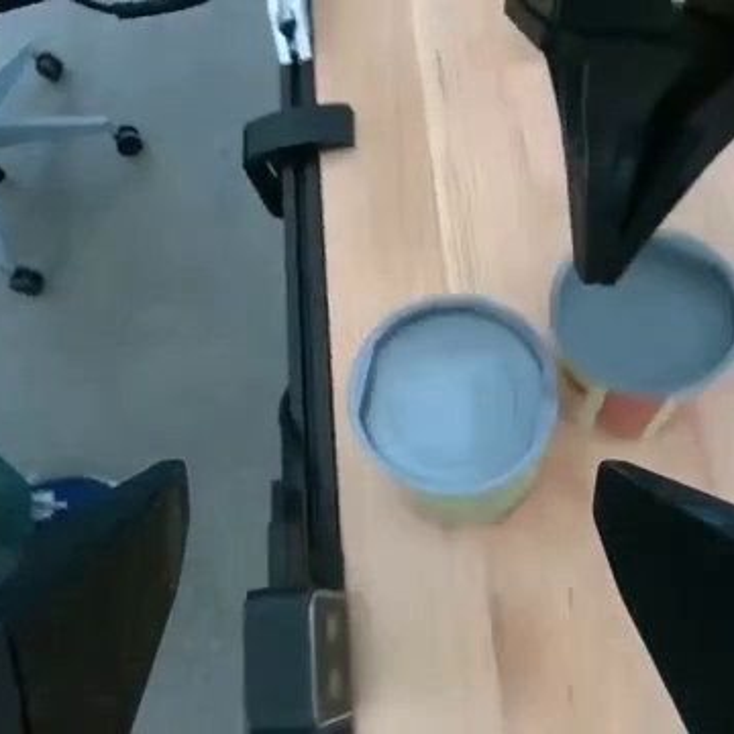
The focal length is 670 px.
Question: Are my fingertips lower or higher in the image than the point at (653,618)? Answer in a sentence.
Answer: The fingertips are higher in the image.

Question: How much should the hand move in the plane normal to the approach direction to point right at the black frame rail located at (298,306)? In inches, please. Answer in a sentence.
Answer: The sideways and vertical offset from the gripper's axis to the black frame rail located at (298,306) is 1.2 in to the left and 1.1 in down.

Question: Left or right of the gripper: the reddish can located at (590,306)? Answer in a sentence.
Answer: To bring the tool in line with the reddish can located at (590,306), nudge it right.

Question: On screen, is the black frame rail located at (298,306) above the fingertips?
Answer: Yes.

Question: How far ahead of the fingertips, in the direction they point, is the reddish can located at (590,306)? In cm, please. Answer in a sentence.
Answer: The forward offset of the reddish can located at (590,306) from the gripper's fingertips along the approach axis is 12.9 cm.

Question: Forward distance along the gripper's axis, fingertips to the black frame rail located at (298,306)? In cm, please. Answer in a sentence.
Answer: Measured along the approach axis, the fingertips are short of the black frame rail located at (298,306) by 21.6 cm.

